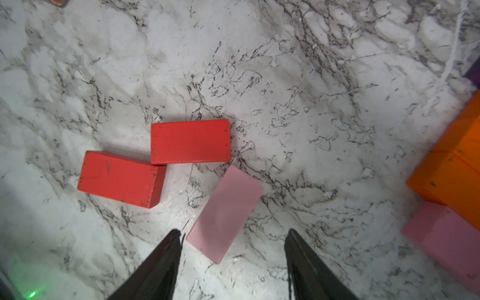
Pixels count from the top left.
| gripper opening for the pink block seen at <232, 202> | 0.029 m. |
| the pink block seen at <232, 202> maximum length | 0.060 m. |
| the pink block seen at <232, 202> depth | 0.120 m. |
